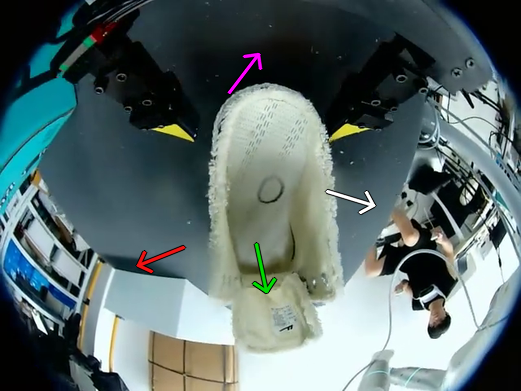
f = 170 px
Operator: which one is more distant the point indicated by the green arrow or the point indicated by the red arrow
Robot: point indicated by the red arrow
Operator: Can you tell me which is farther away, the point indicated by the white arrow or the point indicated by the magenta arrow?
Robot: point indicated by the white arrow
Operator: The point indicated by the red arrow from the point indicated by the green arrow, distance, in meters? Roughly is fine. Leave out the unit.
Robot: 0.33
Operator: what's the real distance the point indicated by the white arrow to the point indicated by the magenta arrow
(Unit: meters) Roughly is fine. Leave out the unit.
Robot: 0.21
